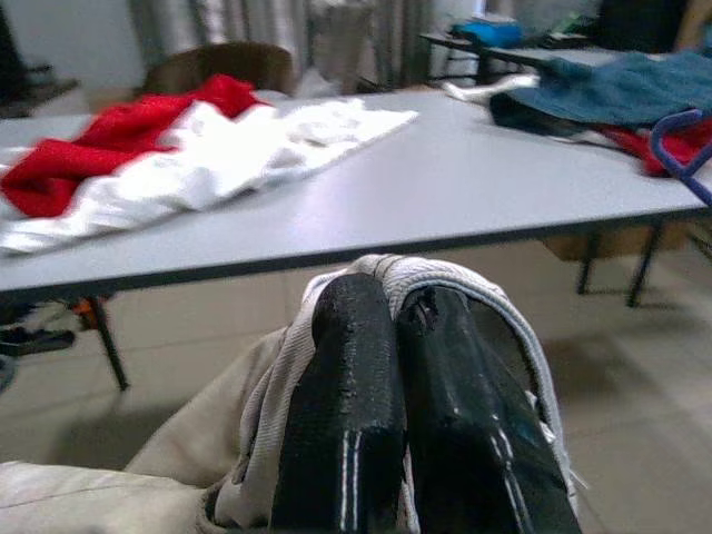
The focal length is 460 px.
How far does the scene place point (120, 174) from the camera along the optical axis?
17.80 inches

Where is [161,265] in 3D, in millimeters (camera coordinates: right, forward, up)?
(-166, 377, -1)

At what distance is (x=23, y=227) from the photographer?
0.410 meters

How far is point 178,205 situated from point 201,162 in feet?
0.175

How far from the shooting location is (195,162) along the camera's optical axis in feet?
1.537

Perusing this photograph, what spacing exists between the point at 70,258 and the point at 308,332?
381mm

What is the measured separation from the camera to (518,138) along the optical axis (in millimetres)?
671

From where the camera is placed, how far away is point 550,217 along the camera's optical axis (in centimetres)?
42.7

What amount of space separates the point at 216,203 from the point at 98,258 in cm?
12.4

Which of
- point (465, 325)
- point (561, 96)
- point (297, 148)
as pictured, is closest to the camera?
point (465, 325)

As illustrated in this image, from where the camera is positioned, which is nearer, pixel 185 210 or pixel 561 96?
pixel 185 210

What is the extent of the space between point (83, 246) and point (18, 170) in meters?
0.123

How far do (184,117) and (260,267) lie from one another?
0.296m

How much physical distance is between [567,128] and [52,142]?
2.124 feet

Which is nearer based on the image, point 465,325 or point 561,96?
point 465,325

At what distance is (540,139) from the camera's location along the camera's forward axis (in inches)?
26.04

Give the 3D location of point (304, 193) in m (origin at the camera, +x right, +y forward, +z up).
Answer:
(-0.064, 0.502, 0.078)

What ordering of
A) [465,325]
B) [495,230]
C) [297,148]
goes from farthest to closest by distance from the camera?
1. [297,148]
2. [495,230]
3. [465,325]

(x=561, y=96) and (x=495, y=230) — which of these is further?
(x=561, y=96)

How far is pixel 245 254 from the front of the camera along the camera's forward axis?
0.388 metres

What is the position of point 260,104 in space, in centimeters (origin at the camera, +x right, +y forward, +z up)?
(-17.9, 80.0, 28.1)

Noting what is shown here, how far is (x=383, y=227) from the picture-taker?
424mm

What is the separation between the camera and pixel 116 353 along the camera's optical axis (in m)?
1.166
